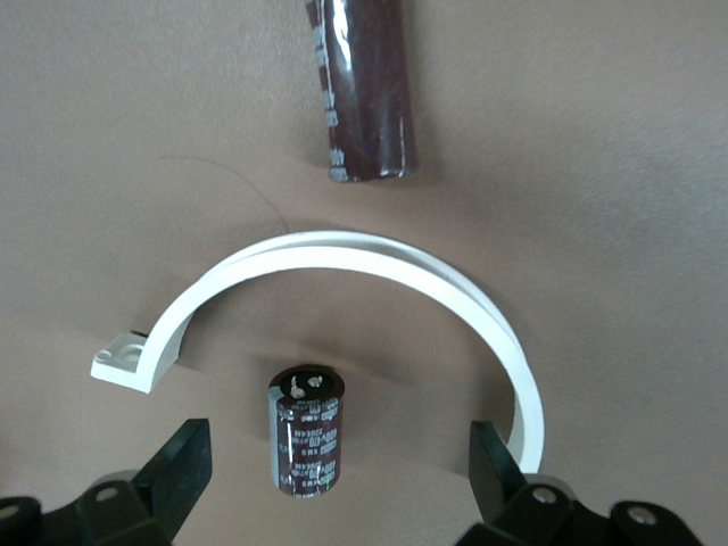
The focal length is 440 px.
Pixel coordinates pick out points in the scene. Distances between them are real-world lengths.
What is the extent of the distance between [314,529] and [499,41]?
23.3 cm

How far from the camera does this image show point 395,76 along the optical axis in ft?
0.408

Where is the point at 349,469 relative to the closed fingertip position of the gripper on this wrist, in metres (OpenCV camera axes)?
(0.002, 0.029, 0.045)

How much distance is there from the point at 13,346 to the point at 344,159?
0.611 ft

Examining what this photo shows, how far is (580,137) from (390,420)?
0.445ft

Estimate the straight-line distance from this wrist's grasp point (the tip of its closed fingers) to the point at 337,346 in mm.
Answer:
40

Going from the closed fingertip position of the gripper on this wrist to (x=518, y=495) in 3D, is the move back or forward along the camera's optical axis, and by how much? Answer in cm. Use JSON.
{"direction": "back", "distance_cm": 5.9}

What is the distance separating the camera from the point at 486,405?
0.188m

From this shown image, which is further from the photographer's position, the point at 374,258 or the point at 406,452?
the point at 406,452

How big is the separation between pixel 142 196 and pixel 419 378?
0.133 meters

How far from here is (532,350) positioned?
0.577ft

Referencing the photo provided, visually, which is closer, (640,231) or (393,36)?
(393,36)

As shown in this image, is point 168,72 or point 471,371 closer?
point 168,72

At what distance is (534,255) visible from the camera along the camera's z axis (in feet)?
0.531

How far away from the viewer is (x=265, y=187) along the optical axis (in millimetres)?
163

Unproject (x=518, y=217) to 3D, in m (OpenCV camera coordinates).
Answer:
(0.054, -0.022, 0.158)

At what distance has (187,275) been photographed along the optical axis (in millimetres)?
180

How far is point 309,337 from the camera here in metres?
0.185

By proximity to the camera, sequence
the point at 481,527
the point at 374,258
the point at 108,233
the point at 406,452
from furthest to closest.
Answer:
the point at 406,452
the point at 108,233
the point at 374,258
the point at 481,527

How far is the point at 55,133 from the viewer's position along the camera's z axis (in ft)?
0.538

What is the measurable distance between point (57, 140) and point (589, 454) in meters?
0.252

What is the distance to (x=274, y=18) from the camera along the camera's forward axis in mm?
143

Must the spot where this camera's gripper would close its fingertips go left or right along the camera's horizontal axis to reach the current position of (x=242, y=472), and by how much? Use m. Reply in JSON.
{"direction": "left", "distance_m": 0.051}

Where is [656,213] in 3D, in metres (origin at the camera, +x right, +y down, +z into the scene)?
(0.101, -0.022, 0.152)

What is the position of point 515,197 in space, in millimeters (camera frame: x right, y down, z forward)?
(52, -28, 155)

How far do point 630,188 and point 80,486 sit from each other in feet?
0.964

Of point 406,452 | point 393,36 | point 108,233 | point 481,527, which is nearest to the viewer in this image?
point 481,527
